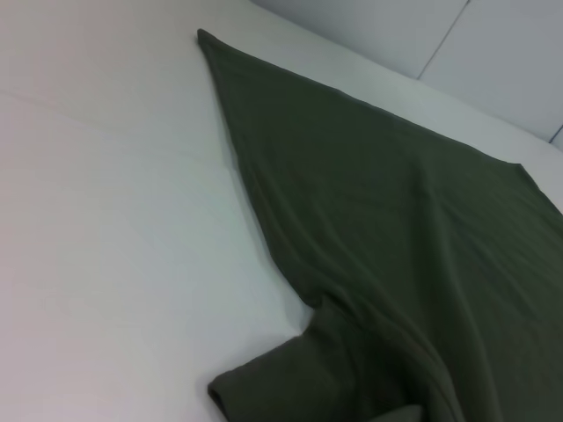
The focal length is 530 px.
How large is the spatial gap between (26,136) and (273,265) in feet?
0.518

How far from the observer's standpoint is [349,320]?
30.8 centimetres

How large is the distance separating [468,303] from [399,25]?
695 millimetres

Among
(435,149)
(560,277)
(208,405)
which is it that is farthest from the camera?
(435,149)

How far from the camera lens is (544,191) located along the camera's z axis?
78.9 centimetres

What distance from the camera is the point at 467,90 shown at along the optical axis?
1056mm

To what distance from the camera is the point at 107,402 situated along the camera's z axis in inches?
7.78

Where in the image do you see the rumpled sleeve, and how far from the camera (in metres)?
(281, 378), 0.249 metres

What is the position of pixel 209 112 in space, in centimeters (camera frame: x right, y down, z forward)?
(-5.6, -8.6, 45.4)

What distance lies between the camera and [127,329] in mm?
229

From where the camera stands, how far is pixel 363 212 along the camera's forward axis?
0.438m

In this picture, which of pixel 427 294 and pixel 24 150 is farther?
pixel 427 294

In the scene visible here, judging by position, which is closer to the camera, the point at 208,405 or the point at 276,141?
the point at 208,405

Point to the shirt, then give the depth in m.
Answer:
(396, 220), 0.455 m

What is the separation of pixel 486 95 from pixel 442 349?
0.876 m

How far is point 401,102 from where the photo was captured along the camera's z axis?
816 millimetres

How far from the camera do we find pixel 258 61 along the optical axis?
0.635 meters

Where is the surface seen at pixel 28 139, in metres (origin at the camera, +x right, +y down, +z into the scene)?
(-0.139, -0.042, 0.304)

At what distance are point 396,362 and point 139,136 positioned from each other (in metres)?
0.219
